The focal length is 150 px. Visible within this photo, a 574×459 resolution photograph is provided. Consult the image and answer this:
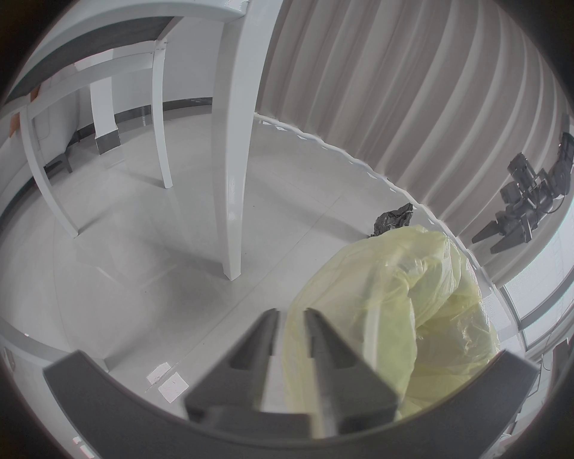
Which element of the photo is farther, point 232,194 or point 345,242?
point 345,242

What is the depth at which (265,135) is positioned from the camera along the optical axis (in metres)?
0.926

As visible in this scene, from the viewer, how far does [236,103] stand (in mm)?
88

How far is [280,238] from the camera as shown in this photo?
40.6 cm

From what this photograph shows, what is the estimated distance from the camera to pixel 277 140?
3.032 ft

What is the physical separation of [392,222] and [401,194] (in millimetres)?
777

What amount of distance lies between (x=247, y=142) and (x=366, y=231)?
530mm

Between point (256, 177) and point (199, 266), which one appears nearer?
point (199, 266)

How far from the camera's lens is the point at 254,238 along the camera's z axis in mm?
385

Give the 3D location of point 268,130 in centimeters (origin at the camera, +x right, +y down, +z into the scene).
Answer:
(-14.2, -76.8, 104.3)

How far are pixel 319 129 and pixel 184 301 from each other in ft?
4.413

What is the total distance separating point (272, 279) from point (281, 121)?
4.470ft

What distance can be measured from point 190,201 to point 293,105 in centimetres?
121.3

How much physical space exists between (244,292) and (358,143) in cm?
116.5

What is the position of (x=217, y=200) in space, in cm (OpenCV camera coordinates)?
(-7.7, -3.4, 16.1)

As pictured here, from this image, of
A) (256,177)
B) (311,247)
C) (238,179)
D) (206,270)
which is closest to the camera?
(238,179)

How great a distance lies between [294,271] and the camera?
35.5 centimetres

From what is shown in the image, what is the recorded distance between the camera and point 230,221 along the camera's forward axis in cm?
17.4

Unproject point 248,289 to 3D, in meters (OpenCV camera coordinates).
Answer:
(-0.078, 0.119, 0.299)

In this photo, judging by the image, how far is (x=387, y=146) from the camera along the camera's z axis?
2.744 ft

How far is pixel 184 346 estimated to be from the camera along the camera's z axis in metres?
0.196

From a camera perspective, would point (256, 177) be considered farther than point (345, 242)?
Yes

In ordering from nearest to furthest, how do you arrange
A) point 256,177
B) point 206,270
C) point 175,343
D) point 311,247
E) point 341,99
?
point 175,343
point 206,270
point 311,247
point 256,177
point 341,99
